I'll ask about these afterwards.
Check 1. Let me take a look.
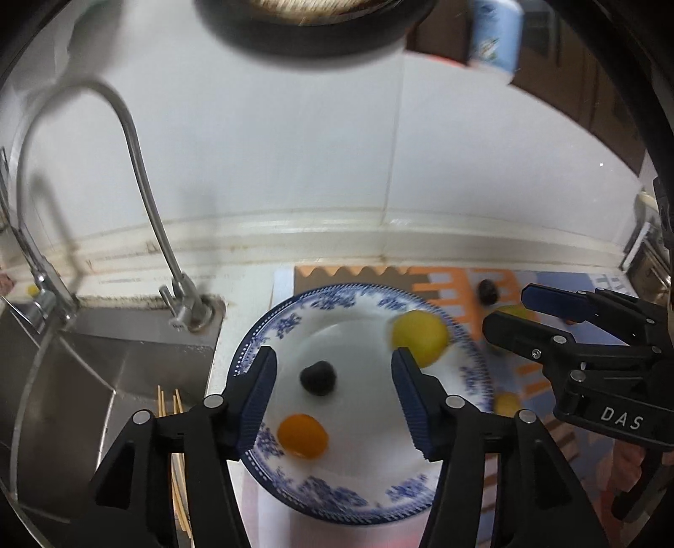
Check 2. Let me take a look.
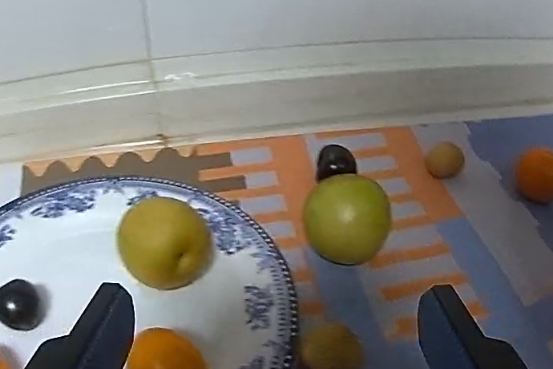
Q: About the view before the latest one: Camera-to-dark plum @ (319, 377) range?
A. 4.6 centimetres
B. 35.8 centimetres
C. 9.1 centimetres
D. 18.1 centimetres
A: D. 18.1 centimetres
